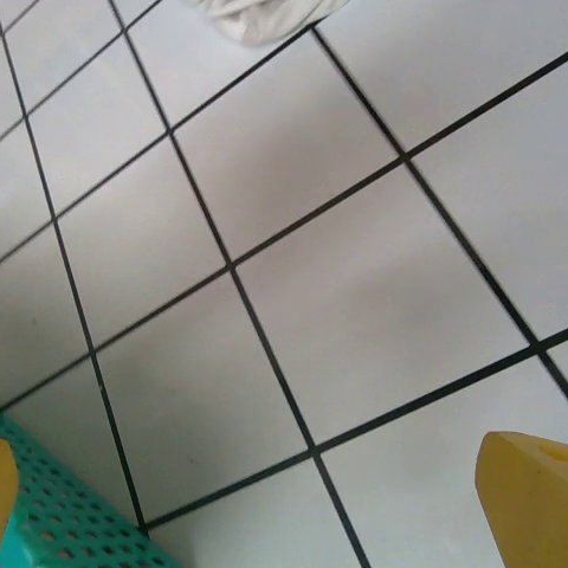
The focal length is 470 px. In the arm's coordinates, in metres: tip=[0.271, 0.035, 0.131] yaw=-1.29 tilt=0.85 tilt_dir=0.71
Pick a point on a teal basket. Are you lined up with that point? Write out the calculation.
Teal basket: at (62, 525)
Going straight down, the gripper lands at: (370, 441)
Gap right in the image ~ -0.118 m
Gap up in the image ~ -0.031 m
Image right, in the arm's axes = (cos(yaw), sin(yaw)) = (cos(-1.29), sin(-1.29)) = (0.277, -0.961)
Image up, in the arm's axes = (-sin(yaw), cos(yaw)) = (0.961, 0.277)
Move = gap right * image right + gap up * image up = -0.118 * (0.277, -0.961) + (-0.031) * (0.961, 0.277) = (-0.062, 0.105) m
Goal = tip + move = (0.271, 0.035) + (-0.062, 0.105) = (0.209, 0.140) m
Distance to move = sqrt((-0.062)**2 + 0.105**2) = 0.122 m
Lined up (within 0.02 m)? 0.122 >= 0.02, so no
